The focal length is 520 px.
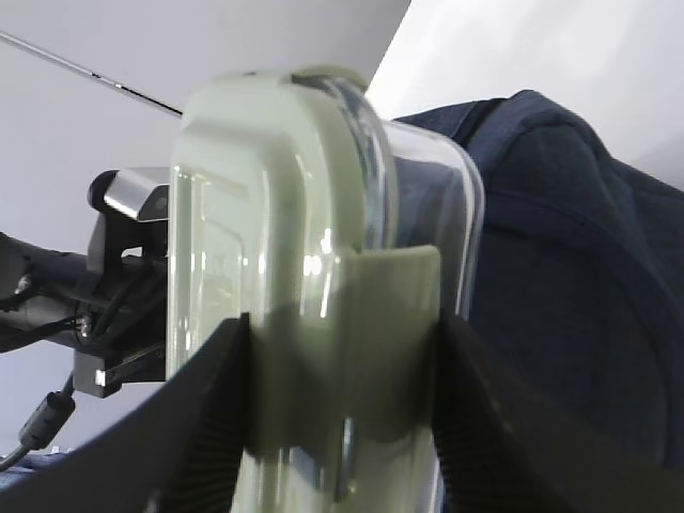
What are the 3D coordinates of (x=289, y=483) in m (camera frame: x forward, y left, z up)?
(0.106, 0.011, -0.049)

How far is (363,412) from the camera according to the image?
9.8 cm

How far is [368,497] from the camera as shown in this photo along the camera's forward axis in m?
0.10

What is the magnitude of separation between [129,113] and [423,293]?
0.89 metres

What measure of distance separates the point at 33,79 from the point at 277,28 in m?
0.39

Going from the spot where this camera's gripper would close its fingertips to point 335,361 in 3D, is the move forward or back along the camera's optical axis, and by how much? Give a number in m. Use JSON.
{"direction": "back", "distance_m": 0.026}

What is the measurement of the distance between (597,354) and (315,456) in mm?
154

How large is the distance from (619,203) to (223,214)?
18.0 cm

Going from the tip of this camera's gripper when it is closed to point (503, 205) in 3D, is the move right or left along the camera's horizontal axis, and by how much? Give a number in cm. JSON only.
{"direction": "right", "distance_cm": 6.5}

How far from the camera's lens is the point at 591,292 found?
8.31 inches

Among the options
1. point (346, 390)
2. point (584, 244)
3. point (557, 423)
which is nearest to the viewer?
point (557, 423)

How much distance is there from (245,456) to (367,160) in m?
0.06

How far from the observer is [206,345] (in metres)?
0.10

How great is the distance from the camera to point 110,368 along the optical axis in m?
0.24

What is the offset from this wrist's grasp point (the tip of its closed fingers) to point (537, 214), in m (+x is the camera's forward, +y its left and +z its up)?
(0.087, -0.077, 0.035)

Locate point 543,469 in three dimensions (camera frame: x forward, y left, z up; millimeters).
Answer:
(63, -24, -28)

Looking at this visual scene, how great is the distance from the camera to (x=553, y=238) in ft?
0.69

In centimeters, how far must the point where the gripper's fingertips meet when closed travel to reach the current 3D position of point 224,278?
3.3

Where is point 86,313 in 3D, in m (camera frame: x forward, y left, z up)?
(0.300, 0.147, -0.043)

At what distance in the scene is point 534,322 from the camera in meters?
0.21

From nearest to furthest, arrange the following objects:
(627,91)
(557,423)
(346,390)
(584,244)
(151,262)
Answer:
(557,423)
(346,390)
(584,244)
(151,262)
(627,91)

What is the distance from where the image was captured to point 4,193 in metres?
0.89

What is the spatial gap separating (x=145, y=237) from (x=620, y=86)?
0.36m

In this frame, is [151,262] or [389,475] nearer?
[389,475]

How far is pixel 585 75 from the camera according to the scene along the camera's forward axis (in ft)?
1.42
